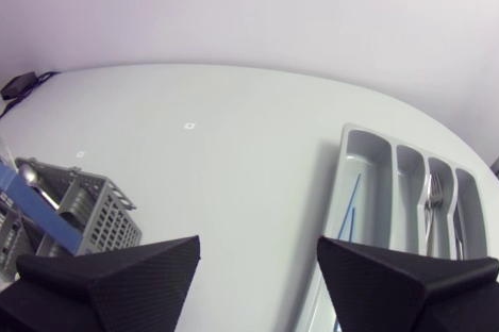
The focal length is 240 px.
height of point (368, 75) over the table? around 2.7 centimeters
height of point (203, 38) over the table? around 7.2 centimeters
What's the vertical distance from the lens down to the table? around 28.7 centimeters
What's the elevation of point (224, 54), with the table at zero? around 2.5 centimeters
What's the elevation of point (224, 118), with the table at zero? around 0.0 centimeters
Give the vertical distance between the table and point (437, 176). around 2.8 centimeters
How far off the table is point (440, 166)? around 4.6 centimeters
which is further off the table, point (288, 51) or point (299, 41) point (299, 41)
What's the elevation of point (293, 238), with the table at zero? around 0.0 centimeters
